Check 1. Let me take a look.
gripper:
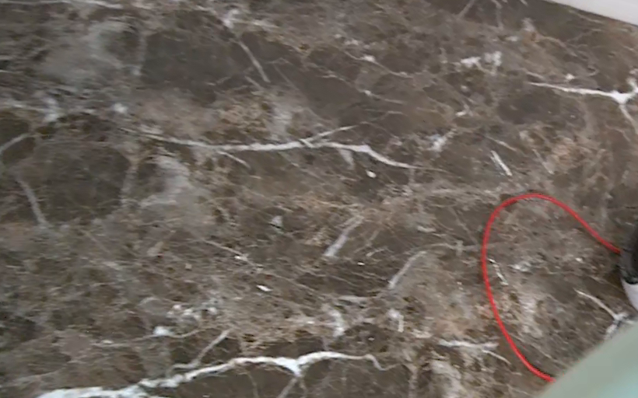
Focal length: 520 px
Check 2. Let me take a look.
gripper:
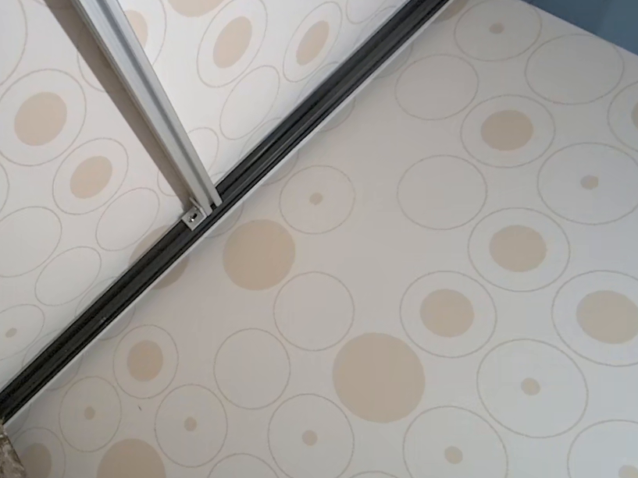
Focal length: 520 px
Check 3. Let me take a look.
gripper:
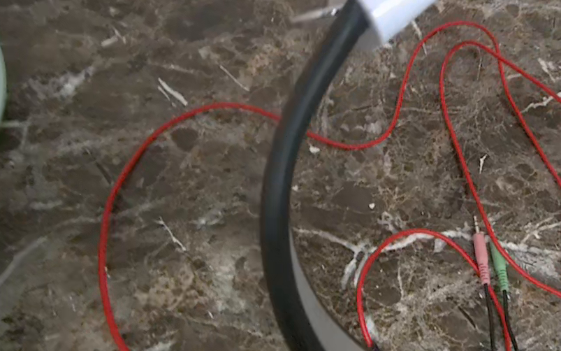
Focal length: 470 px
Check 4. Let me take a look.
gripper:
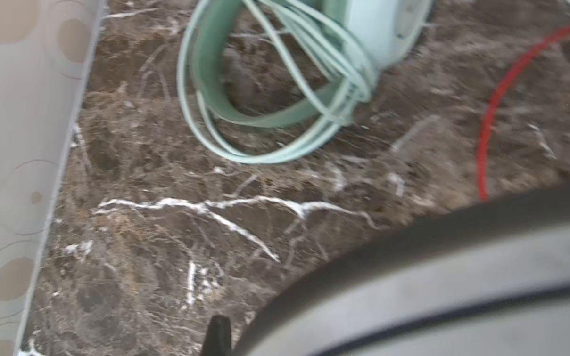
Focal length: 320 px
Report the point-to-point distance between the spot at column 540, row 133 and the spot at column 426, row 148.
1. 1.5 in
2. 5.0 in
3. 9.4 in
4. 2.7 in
4
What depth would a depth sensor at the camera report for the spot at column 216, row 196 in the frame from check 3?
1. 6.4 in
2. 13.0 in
2
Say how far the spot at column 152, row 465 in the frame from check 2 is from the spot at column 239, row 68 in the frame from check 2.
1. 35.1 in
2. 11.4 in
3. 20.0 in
3
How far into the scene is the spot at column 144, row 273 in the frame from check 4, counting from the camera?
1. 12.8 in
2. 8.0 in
1
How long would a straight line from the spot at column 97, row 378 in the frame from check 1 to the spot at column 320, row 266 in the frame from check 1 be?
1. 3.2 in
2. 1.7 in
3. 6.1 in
3
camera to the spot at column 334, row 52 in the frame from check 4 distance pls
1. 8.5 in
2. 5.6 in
1
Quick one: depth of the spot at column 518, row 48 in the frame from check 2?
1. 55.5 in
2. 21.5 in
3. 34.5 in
3
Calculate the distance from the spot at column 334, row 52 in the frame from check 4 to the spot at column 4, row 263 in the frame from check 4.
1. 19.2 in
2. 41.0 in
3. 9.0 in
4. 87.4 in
1
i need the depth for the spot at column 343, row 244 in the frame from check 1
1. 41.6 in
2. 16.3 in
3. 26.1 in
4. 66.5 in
2
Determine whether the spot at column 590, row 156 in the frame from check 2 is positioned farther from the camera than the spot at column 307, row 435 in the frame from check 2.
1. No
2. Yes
2
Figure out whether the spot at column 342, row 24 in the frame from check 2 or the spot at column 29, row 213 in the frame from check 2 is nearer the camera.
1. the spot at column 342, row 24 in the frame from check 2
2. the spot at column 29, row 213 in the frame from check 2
2
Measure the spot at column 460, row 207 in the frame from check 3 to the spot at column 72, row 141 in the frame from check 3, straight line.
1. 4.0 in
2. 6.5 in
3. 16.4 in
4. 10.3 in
4
